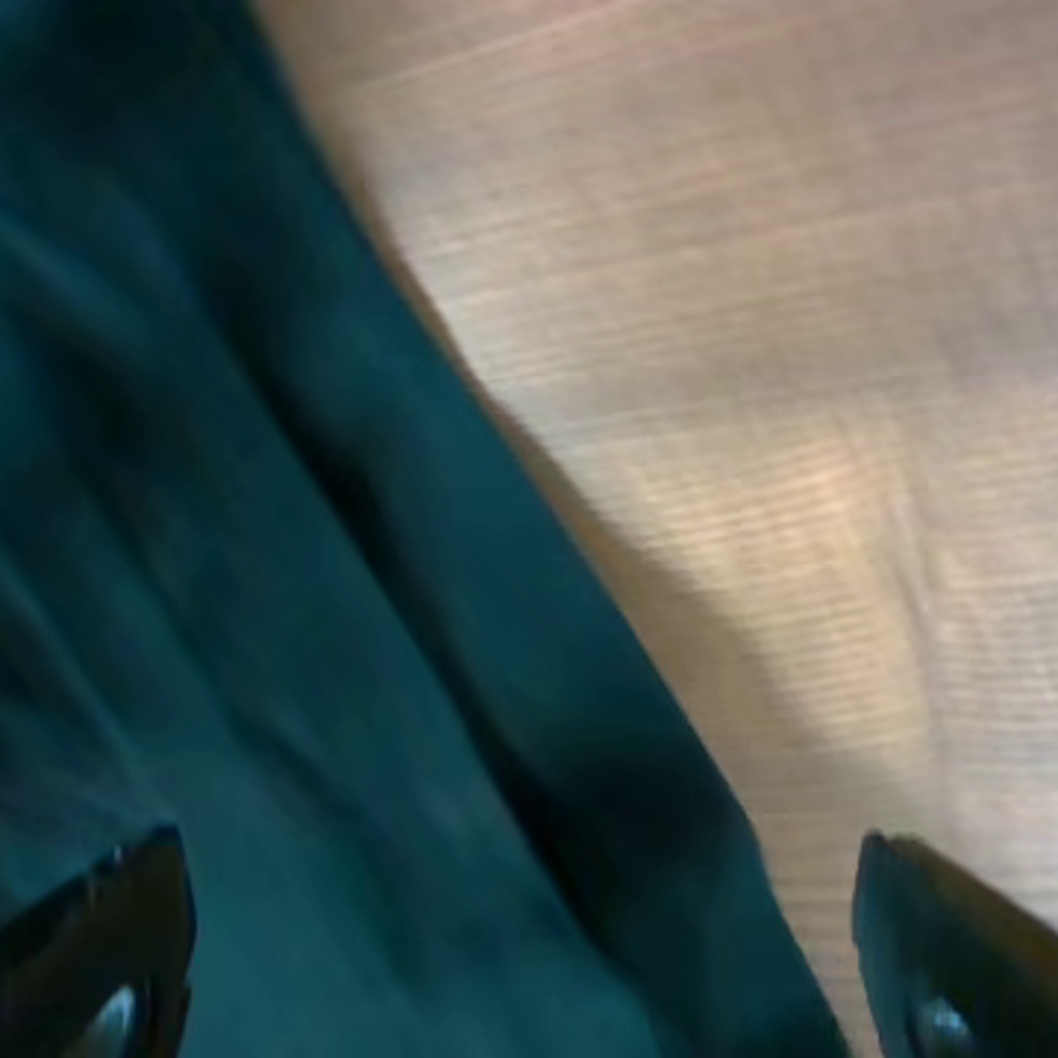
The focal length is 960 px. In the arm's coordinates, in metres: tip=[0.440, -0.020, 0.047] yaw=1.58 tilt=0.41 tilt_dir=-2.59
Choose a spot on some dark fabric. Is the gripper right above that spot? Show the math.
Dark fabric: at (98, 562)
Where the gripper would land: (623, 720)
Gap right in the image ≈ -0.093 m
Gap up in the image ≈ 0.022 m
Image right, in the arm's axes = (cos(yaw), sin(yaw)) = (cos(1.58), sin(1.58)) = (-0.009, 1.000)
Image up, in the arm's axes = (-sin(yaw), cos(yaw)) = (-1.000, -0.009)
Move = gap right · image right + gap up · image up = -0.093 · (-0.009, 1.000) + 0.022 · (-1.000, -0.009) = (-0.021, -0.093) m
Target = tip + move = (0.440, -0.020) + (-0.021, -0.093) = (0.419, -0.113) m
Distance to move = √((-0.021)² + (-0.093)²) = 0.095 m
Lined up (within 0.02 m)? 0.095 ≥ 0.02, so no
